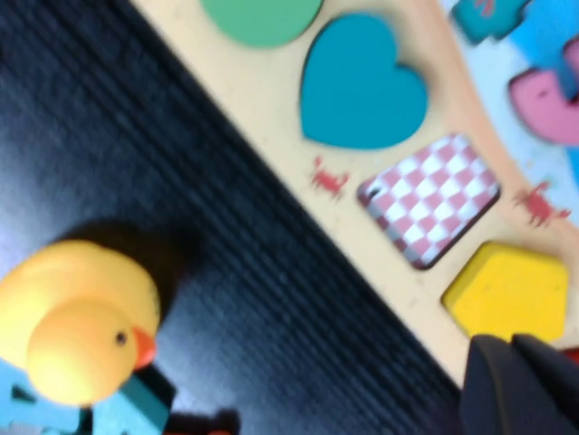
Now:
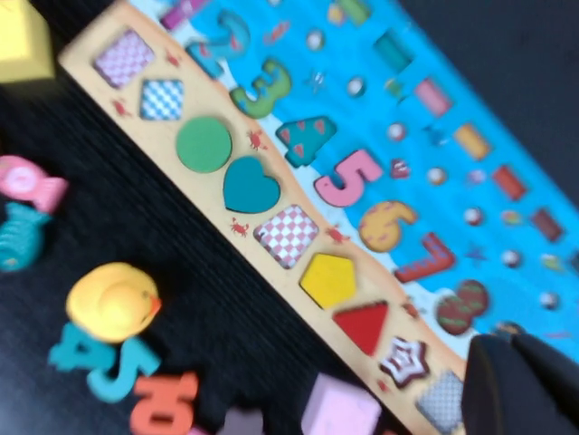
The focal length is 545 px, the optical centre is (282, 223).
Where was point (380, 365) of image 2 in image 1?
out of view
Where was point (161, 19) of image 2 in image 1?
out of view
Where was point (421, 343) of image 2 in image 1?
out of view
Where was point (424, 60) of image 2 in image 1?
out of view
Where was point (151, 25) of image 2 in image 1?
out of view
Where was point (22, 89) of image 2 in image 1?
out of view
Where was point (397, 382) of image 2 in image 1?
out of view
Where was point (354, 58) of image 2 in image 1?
out of view
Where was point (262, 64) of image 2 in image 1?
out of view
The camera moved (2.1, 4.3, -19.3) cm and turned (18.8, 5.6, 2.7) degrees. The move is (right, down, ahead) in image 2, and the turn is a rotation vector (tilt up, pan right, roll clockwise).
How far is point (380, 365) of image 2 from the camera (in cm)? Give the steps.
Match in image 1: out of view, so can't triangulate
Estimated depth: about 35.2 cm
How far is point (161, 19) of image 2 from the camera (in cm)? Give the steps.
Match in image 1: out of view, so can't triangulate
Estimated depth: about 34.5 cm
